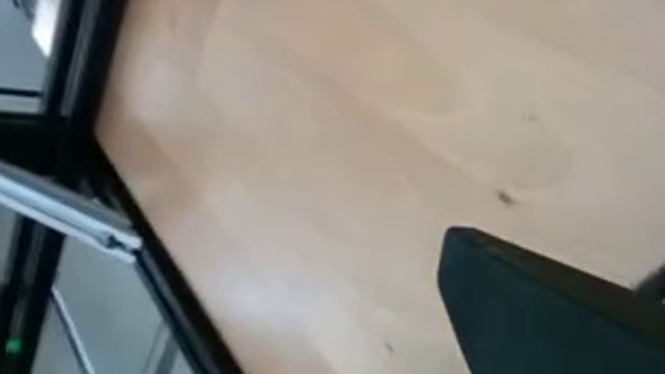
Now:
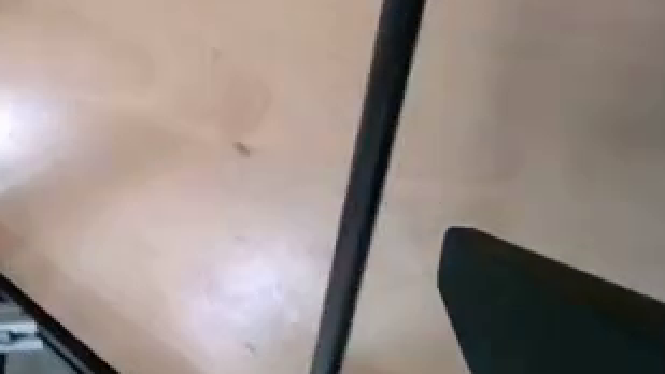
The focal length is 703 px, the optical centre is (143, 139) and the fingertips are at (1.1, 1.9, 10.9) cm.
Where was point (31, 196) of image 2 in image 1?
[219, 139]
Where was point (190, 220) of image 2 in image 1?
[399, 228]
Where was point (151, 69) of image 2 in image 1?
[450, 100]
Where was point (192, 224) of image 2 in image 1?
[399, 232]
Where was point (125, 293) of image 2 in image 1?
[275, 257]
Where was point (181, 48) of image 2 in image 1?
[497, 97]
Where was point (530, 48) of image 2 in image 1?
out of view
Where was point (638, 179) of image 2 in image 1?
out of view
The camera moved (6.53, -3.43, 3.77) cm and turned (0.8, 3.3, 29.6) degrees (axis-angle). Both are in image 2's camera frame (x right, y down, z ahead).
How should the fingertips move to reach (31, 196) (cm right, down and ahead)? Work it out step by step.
Same point in image 1: (219, 139)
Lens distortion: small
Corrected for the turn = (219, 139) rotated by (-0.8, -3.3, -29.6) degrees = (173, 121)
Shift in x = 173 - 31 = 142 px
Pixels from centre = 173 - 143 = 30 px
Depth = (focal length · move right - pixels from centre · move ahead) / shift = (703 · 6.53 - 30 · 3.77) / 142 = (4590.59 - 113.1) / 142 = 4477.49 / 142 = 31.5 cm
Right of the camera = (x - centre x) · depth / focal length = (31 - 143) · 31.5 / 703 = -5.0 cm
Down from the camera = (y - centre y) · depth / focal length = (196 - 139) · 31.5 / 703 = 2.6 cm
From the fingertips = (right, down, depth) - fingertips = (-5.0, 2.6, 31.5) - (1.1, 1.9, 10.9) = (-6.1, 0.7, 20.6) cm
Between the fingers? no
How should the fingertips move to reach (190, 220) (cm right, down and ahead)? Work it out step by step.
Same point in image 1: (399, 228)
Lens distortion: small
Corrected for the turn = (399, 228) rotated by (-0.8, -3.3, -29.6) degrees = (368, 110)
Shift in x = 368 - 190 = 178 px
Pixels from centre = 368 - 143 = 225 px
Depth = (focal length · move right - pixels from centre · move ahead) / shift = (703 · 6.53 - 225 · 3.77) / 178 = (4590.59 - 848.25) / 178 = 3742.34 / 178 = 21.0 cm
Right of the camera = (x - centre x) · depth / focal length = (190 - 143) · 21.0 / 703 = 1.4 cm
Down from the camera = (y - centre y) · depth / focal length = (220 - 139) · 21.0 / 703 = 2.4 cm
From the fingertips = (right, down, depth) - fingertips = (1.4, 2.4, 21.0) - (1.1, 1.9, 10.9) = (0.3, 0.5, 10.1) cm
Between the fingers? no
